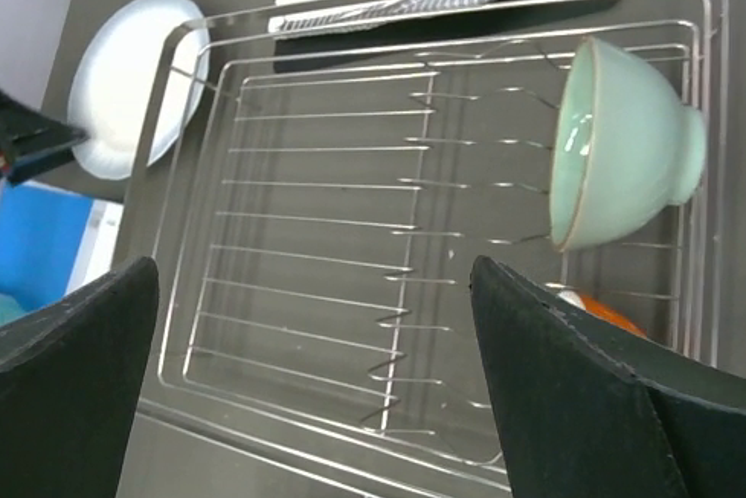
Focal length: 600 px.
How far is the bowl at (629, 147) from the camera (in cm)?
30.3
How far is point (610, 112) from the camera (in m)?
0.279
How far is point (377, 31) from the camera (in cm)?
53.0
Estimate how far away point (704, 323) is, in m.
0.352
